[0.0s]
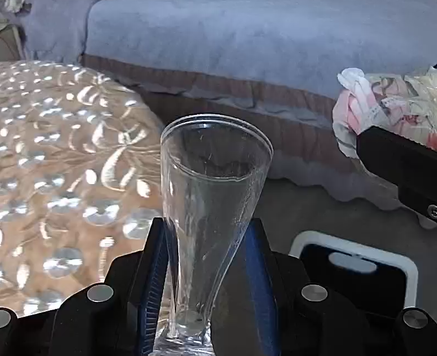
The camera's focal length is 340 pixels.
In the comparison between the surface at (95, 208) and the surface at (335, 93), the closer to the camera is the surface at (95, 208).
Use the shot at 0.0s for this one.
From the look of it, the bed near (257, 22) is 0.761 m from the camera.
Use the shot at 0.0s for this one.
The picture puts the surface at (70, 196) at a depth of 0.235 m.
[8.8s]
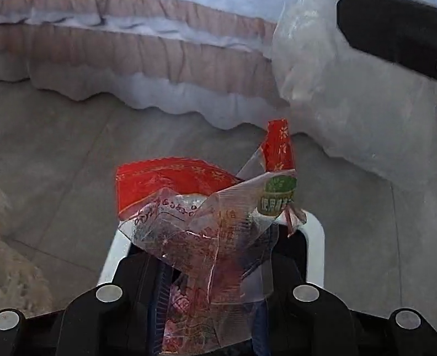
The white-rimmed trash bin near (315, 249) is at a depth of 0.332 m.
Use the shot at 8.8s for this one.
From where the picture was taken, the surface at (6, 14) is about 0.630 m away.
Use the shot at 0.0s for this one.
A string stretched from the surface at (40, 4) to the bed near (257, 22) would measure 0.853 m.
